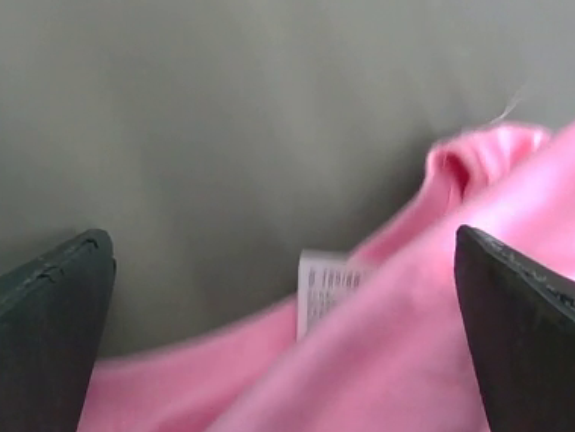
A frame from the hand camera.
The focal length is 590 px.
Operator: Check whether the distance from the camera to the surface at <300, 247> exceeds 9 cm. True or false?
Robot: true
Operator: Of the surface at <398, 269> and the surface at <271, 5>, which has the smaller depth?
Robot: surface at <398, 269>
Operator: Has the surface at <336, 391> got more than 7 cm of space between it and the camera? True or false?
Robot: true
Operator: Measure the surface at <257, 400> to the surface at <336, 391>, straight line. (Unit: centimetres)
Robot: 2.1
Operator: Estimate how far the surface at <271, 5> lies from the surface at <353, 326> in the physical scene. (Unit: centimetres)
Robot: 10.4
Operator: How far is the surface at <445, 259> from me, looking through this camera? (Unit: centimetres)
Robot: 16.1
